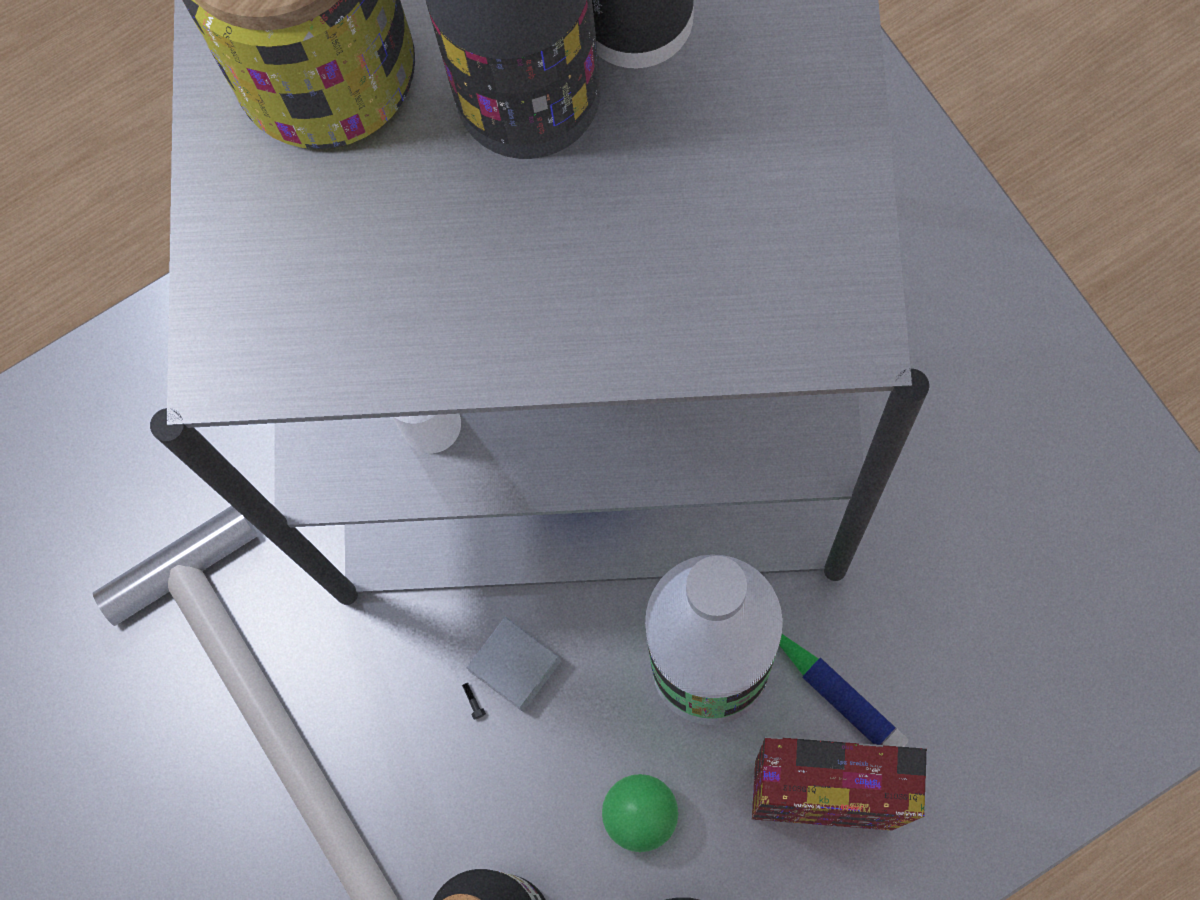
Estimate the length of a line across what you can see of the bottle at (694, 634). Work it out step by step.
Real size ≈ 7.3 cm
Endpoints: (645, 622), (775, 655)
Size in pixels = √((775 − 645)² + (655 − 622)²) = 134 px
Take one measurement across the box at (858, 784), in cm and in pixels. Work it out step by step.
Real size ≈ 9.5 cm
Endpoints: (754, 777), (924, 790)
Size in pixels = √((924 − 754)² + (790 − 777)²) = 170 px
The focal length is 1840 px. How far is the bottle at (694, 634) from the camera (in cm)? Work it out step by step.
Distance = focal length × real size ÷ size in pixels = 1840 × 7.3 ÷ 134 = 100.2 cm
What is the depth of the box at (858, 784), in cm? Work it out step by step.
Distance = focal length × real size ÷ size in pixels = 1840 × 9.5 ÷ 170 = 102.8 cm
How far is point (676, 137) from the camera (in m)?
0.822
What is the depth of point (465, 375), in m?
0.800
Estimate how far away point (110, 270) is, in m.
2.200
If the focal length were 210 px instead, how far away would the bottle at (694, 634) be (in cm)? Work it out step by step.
Distance = focal length × real size ÷ size in pixels = 210 × 7.3 ÷ 134 = 11.4 cm
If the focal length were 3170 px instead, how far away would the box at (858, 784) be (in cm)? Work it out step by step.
Distance = focal length × real size ÷ size in pixels = 3170 × 9.5 ÷ 170 = 177.1 cm
